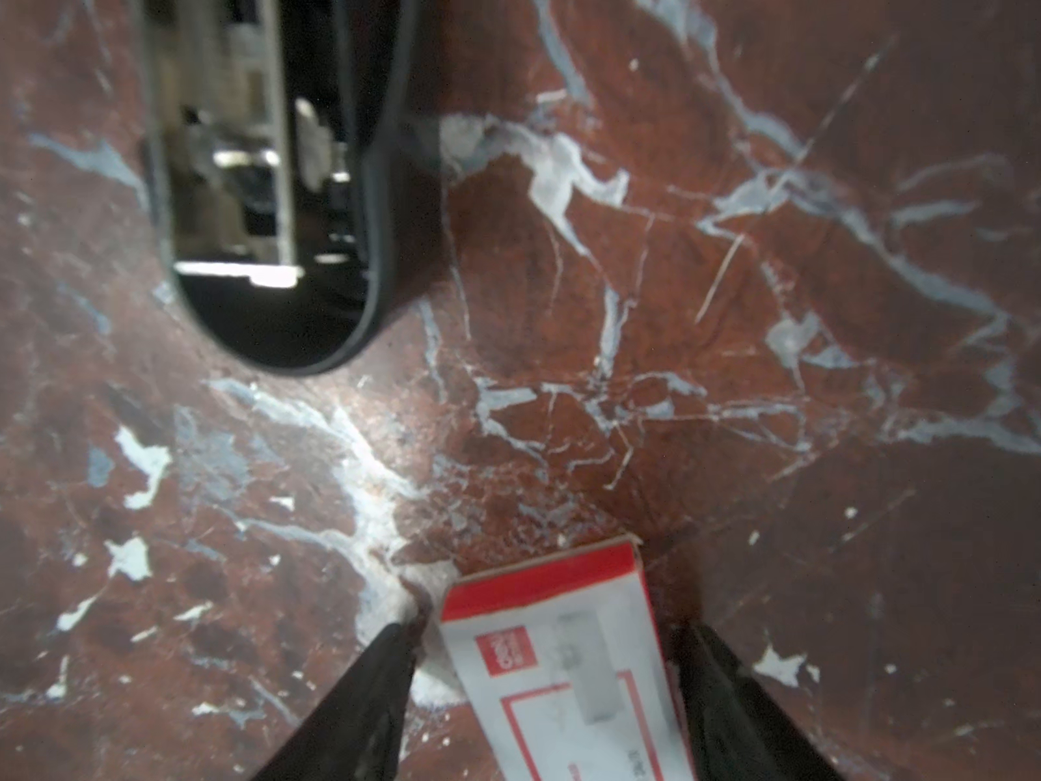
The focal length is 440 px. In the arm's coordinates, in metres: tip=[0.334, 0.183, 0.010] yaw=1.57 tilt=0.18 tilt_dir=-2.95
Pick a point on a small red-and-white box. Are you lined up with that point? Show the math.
Small red-and-white box: pixel (550, 625)
Where the gripper would land: (535, 645)
Offset right in the picture ≈ 0.003 m
Offset up in the picture ≈ 0.013 m
Picture right, in the arm's axes = (cos(yaw), sin(yaw)) = (cos(1.57), sin(1.57)) = (0.001, 1.000)
Picture up, in the arm's axes = (-sin(yaw), cos(yaw)) = (-1.000, 0.001)
Move = offset right · picture right + offset up · picture up = 0.003 · (0.001, 1.000) + 0.013 · (-1.000, 0.001) = (-0.013, 0.003) m
Goal = tip + move = (0.334, 0.183) + (-0.013, 0.003) = (0.321, 0.186) m
Distance to move = √((-0.013)² + 0.003²) = 0.013 m
Lined up (within 0.02 m)? 0.013 < 0.02, so yes
